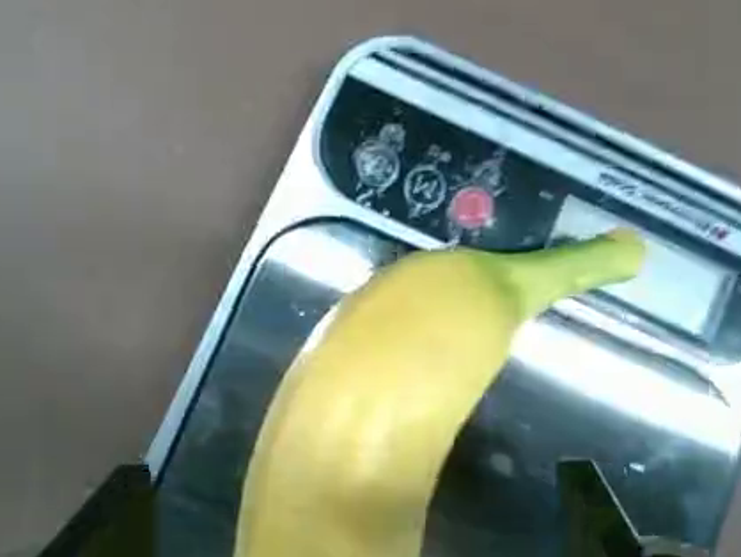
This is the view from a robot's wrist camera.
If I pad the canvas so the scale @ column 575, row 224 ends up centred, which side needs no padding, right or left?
Left.
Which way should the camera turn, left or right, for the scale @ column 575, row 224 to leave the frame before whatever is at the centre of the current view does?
Left.
